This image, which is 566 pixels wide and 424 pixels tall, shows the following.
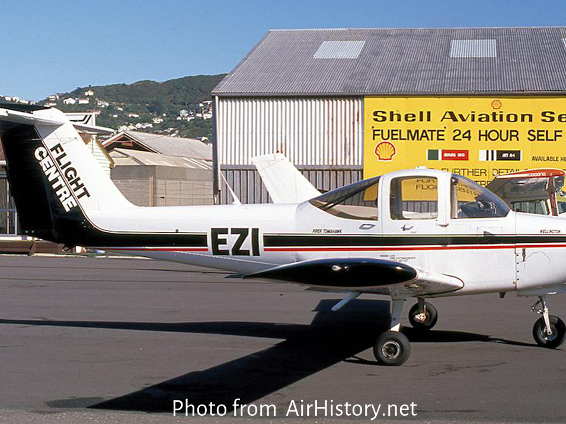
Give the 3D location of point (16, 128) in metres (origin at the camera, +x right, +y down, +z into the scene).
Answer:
(-3.77, -1.18, 11.23)

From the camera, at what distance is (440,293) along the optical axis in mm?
9634

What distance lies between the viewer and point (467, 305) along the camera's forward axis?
1385 centimetres

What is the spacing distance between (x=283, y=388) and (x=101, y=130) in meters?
5.59

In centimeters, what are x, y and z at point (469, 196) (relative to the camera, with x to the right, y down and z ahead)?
(230, -19, 970)

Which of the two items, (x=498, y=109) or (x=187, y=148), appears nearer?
(x=498, y=109)

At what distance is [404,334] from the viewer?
36.2ft

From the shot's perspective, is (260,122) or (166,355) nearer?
(166,355)

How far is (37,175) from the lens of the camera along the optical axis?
36.8 ft

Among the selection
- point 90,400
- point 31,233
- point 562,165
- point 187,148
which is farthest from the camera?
point 187,148

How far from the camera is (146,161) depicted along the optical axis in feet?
127

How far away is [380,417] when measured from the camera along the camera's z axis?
22.3ft

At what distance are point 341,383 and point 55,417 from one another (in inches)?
114

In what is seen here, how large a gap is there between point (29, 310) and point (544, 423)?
941 centimetres

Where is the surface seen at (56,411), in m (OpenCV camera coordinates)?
(-2.00, 1.76, 6.99)

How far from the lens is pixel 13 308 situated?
1365 cm

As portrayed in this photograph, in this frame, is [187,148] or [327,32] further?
[187,148]

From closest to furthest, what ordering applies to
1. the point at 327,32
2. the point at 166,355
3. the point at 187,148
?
the point at 166,355, the point at 327,32, the point at 187,148

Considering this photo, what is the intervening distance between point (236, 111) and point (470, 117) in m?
8.27

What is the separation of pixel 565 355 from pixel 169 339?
5090 mm

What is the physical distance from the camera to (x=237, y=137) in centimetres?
2843

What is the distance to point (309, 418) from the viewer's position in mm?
6759

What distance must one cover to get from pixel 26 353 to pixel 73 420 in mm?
3326
